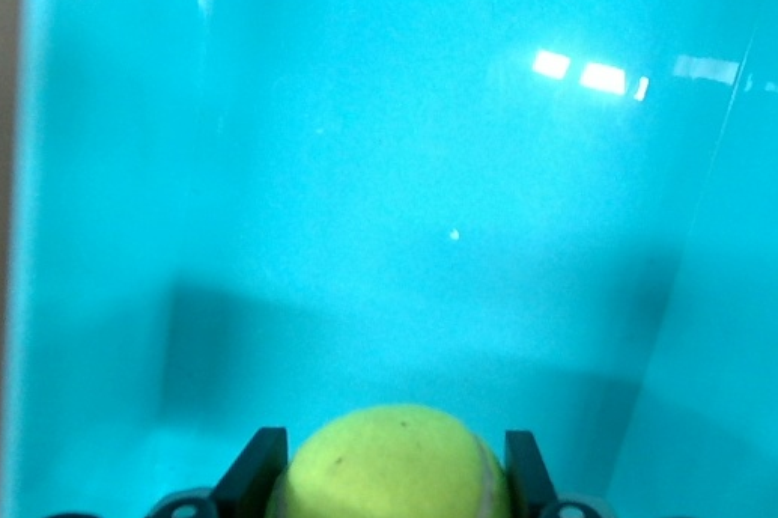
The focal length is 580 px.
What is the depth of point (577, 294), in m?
0.271
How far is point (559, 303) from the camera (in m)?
0.271
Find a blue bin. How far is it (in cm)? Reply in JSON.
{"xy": [542, 157], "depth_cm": 25.2}
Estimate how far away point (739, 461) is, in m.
0.216
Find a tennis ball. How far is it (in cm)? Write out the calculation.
Location: (392, 506)
Edge pixels: (270, 505), (507, 505)
Size in the image = 507 - 270 = 237 px
True size: about 5.2 cm
Depth = focal length * true size / size in the image = 580 * 5.2 / 237 = 12.7 cm
